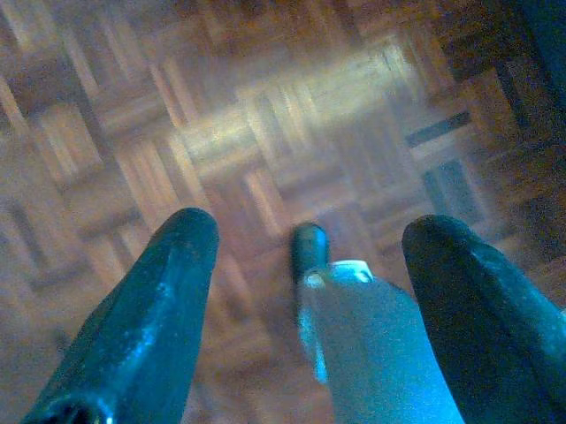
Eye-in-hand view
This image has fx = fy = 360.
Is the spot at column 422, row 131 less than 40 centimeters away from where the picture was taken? No
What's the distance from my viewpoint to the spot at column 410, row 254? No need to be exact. Roughly 10 centimeters from the viewpoint.
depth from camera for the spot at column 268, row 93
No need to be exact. It's about 64 centimeters away.
